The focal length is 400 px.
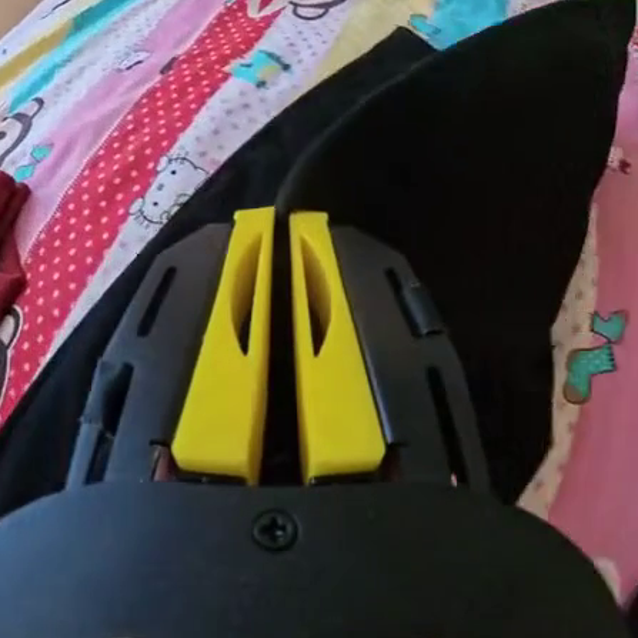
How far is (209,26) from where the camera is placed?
1.845 ft

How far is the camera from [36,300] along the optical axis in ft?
1.396

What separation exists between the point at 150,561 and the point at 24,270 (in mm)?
545

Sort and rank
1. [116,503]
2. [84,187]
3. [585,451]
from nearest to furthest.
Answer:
[116,503] → [585,451] → [84,187]

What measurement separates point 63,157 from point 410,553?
0.655 m

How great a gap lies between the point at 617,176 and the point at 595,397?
0.892ft

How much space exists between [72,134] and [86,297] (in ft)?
0.990

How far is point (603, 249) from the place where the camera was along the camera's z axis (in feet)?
1.253

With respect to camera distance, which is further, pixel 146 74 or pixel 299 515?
pixel 146 74

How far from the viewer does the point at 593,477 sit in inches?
12.67

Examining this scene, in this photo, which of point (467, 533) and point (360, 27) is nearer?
point (467, 533)

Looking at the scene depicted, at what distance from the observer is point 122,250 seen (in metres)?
0.434

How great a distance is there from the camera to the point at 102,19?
0.628 m

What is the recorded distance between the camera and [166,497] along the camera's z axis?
5.4 cm

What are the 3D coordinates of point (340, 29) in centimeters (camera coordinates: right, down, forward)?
(4.4, -44.6, 52.0)

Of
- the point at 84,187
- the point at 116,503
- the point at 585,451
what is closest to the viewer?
the point at 116,503

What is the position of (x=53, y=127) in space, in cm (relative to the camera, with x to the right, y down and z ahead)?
(-44.6, -30.0, 52.4)

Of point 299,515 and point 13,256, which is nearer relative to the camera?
point 299,515

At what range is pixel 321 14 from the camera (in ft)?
1.758

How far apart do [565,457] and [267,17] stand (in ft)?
2.437

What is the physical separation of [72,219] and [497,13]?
0.748 metres

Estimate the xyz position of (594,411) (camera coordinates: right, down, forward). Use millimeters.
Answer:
(260, 100, 339)

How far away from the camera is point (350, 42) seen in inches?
19.99
